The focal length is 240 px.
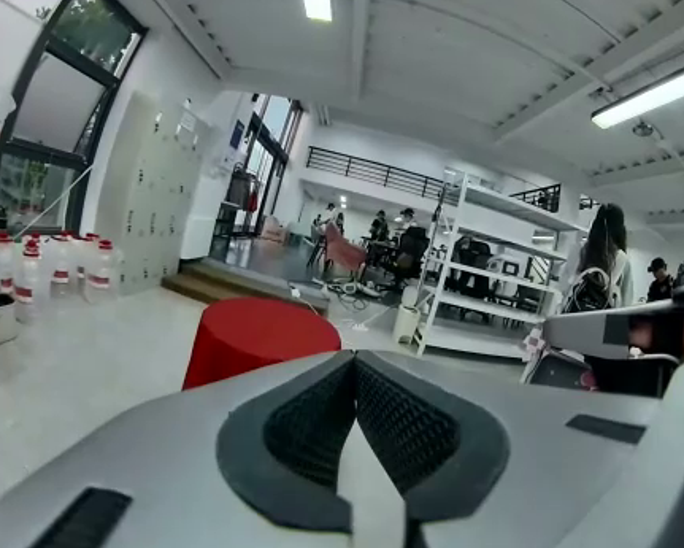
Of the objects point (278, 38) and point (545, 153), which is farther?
point (545, 153)

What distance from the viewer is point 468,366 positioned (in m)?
2.326

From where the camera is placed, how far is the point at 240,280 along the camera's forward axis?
2.694m

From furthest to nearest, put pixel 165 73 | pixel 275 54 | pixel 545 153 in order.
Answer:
pixel 545 153
pixel 275 54
pixel 165 73

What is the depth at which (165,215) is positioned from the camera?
2030mm

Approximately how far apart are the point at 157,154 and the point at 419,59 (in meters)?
2.616

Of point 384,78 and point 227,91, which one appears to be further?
point 227,91

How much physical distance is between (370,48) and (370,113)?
2.851ft

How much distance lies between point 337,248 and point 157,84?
10.069 feet

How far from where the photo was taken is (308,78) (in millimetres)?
2424

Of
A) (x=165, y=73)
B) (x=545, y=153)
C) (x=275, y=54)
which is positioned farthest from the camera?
(x=545, y=153)

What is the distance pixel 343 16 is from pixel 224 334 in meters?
2.472

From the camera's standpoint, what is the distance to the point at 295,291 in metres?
2.816

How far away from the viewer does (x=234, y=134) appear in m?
3.308

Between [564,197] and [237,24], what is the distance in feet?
15.739

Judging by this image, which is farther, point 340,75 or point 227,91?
point 227,91

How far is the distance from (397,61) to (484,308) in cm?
273.3

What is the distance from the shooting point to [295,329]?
0.871 meters

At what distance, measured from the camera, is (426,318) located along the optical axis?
9.512 ft

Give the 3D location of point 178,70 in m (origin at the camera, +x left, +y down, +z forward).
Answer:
(1.841, -2.147, 1.757)

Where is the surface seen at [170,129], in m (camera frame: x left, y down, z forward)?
(1.579, -1.252, 1.660)

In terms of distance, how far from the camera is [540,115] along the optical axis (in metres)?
1.610

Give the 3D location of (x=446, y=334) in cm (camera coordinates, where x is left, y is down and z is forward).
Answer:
(-118.3, 71.2, 260.3)
